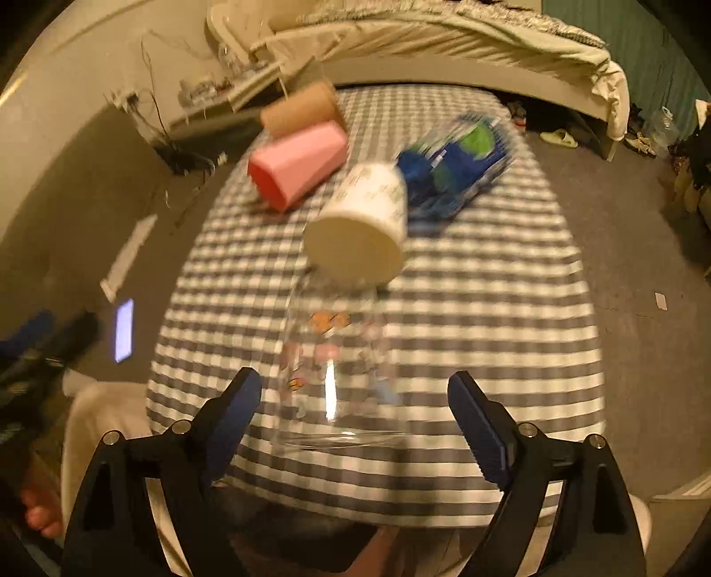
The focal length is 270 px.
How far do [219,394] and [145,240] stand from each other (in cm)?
75.5

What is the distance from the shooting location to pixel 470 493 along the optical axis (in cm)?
12.9

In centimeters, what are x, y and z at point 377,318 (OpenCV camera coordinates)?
(1.6, 1.5, 19.6)

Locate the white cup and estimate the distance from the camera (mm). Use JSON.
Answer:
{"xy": [360, 227], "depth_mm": 161}

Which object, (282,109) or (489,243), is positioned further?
(282,109)

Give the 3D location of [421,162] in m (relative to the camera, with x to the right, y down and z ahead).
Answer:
(0.050, -0.102, 0.185)

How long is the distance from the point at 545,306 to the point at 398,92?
0.412 m

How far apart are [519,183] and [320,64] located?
1.317m

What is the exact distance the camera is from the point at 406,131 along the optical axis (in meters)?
0.303

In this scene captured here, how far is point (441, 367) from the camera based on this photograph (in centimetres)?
17.2

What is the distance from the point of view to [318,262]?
20.0 centimetres

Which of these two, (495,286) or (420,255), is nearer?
(495,286)

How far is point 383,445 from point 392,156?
0.284m

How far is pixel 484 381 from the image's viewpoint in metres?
0.161

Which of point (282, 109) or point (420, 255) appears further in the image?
point (282, 109)

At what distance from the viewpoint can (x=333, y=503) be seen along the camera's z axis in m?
0.141

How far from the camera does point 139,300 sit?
0.547 metres

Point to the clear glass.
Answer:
[338, 369]

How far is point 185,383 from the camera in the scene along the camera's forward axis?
19.8 centimetres
